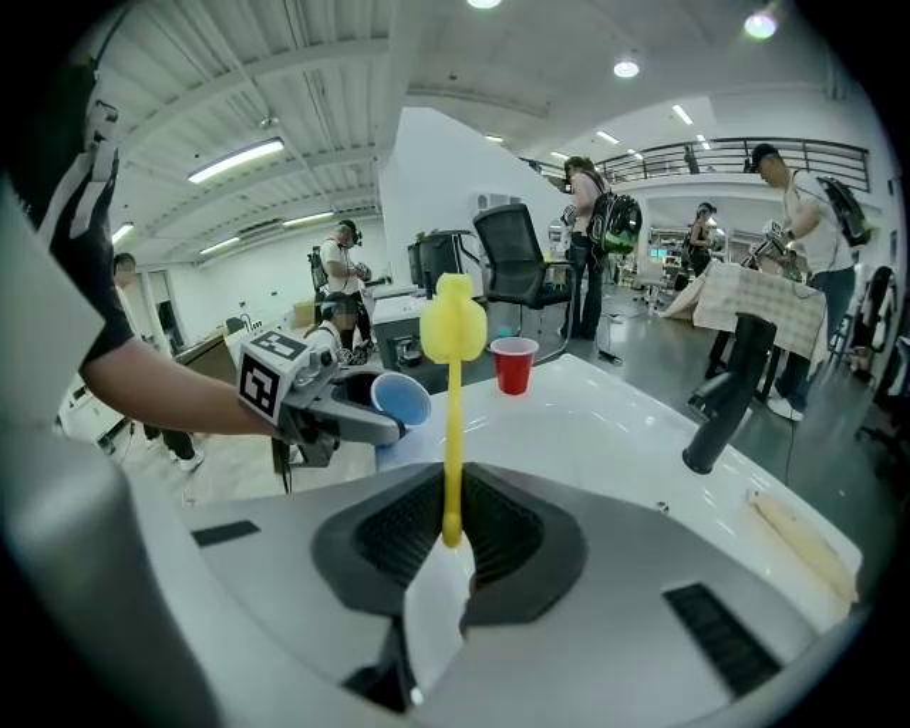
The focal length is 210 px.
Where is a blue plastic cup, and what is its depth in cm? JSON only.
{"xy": [400, 395], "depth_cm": 25.6}
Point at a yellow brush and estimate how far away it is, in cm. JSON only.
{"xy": [452, 322], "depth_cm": 12.6}
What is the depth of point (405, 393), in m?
0.256
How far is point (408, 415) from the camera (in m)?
0.249
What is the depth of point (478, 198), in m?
3.167
